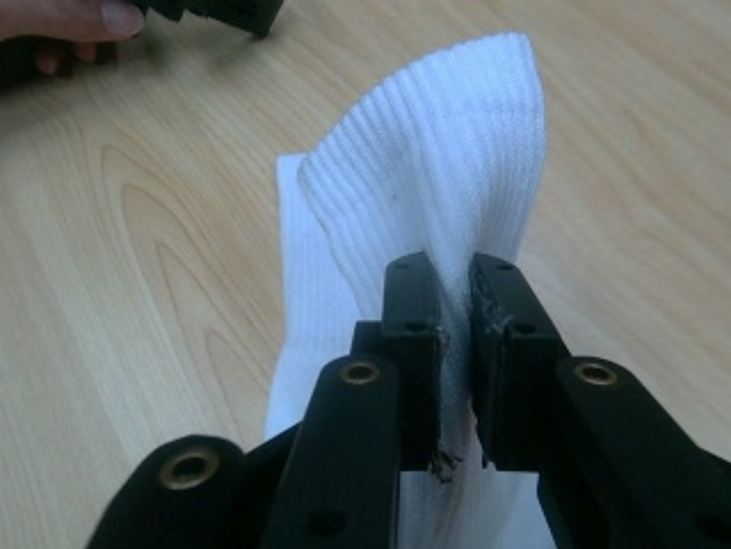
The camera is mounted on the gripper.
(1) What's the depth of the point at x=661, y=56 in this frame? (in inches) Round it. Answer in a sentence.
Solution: Seen from the camera, the point at x=661, y=56 lies at a depth of 10 in.
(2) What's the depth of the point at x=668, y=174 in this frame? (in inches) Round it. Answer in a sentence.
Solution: Seen from the camera, the point at x=668, y=174 lies at a depth of 9 in.
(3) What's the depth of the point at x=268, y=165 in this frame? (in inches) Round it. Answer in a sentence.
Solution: Seen from the camera, the point at x=268, y=165 lies at a depth of 10 in.
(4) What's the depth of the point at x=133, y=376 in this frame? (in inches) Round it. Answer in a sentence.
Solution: Seen from the camera, the point at x=133, y=376 lies at a depth of 8 in.
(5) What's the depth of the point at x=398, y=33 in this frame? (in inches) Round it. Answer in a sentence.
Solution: Seen from the camera, the point at x=398, y=33 lies at a depth of 11 in.
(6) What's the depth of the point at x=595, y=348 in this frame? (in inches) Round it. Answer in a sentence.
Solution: Seen from the camera, the point at x=595, y=348 lies at a depth of 8 in.
